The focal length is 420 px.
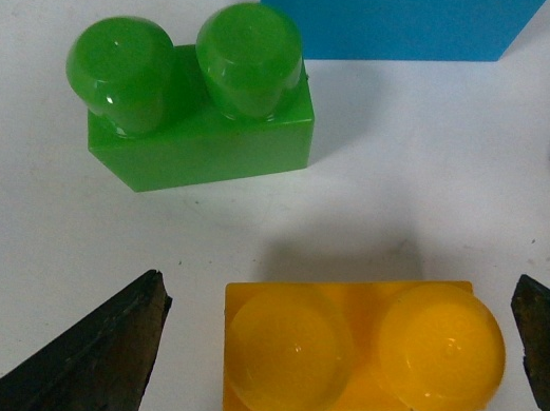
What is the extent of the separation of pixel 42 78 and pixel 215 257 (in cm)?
9.8

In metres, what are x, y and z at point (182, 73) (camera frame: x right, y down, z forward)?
(-0.024, -0.034, 0.110)

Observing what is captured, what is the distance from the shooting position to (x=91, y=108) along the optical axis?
107mm

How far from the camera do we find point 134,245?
145mm

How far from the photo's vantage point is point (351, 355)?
8.3cm

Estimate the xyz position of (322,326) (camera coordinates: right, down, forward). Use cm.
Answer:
(0.9, 2.4, 8.2)

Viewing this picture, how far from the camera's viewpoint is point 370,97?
0.529ft

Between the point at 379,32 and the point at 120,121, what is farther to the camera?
the point at 379,32

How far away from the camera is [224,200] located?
0.149 metres

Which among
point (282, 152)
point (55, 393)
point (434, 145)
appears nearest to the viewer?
point (55, 393)

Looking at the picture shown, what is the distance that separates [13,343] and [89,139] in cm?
7.3

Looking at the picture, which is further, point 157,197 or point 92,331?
point 157,197

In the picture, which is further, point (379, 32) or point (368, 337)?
point (379, 32)

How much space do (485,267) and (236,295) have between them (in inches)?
3.63

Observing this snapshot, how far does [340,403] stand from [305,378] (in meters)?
0.021

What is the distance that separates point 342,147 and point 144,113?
0.248 ft

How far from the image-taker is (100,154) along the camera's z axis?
118 millimetres

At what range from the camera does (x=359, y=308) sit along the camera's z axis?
98 millimetres

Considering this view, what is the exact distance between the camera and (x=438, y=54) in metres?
0.161

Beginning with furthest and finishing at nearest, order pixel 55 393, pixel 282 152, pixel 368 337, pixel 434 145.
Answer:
pixel 434 145 → pixel 282 152 → pixel 368 337 → pixel 55 393

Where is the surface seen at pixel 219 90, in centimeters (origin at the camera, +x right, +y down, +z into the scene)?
(-1.4, -2.9, 10.5)

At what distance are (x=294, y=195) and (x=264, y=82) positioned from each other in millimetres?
55

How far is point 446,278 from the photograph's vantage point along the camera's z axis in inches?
5.52
